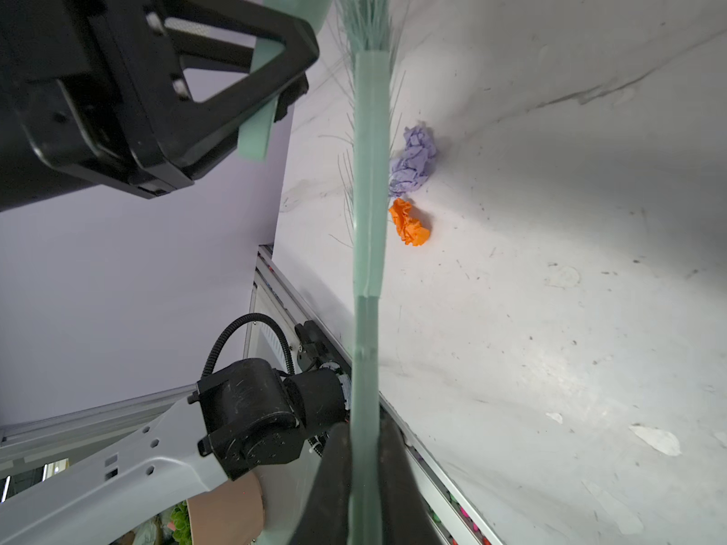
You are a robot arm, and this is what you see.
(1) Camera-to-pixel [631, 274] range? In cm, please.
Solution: 16.0 centimetres.
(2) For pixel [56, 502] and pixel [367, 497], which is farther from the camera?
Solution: Pixel [56, 502].
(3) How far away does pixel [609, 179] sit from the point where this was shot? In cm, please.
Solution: 16.5 centimetres.
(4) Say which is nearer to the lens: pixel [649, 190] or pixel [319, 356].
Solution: Pixel [649, 190].
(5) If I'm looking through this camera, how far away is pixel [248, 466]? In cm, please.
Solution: 27.3 centimetres.
